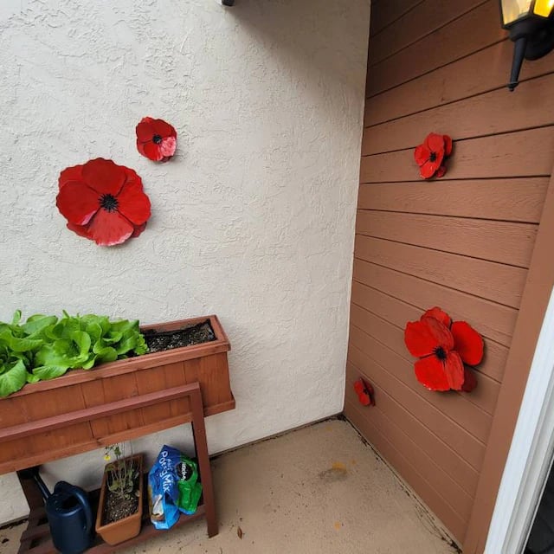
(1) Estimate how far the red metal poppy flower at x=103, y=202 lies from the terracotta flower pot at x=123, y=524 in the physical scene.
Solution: around 1083 mm
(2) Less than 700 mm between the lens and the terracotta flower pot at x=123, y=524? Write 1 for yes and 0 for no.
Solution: 0
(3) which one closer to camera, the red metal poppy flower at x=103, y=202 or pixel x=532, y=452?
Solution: pixel x=532, y=452
